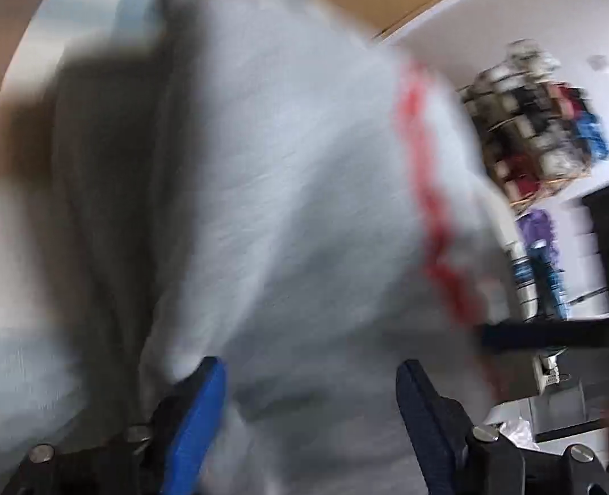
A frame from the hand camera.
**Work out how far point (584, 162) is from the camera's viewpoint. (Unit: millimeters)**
991 mm.

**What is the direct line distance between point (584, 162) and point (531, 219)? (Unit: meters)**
0.329 m.

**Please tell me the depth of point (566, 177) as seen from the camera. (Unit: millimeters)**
1067 mm.

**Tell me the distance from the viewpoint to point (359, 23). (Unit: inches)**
73.3 in.

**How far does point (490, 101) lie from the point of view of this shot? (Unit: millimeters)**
1252 mm.

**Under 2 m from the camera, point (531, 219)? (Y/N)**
Y.

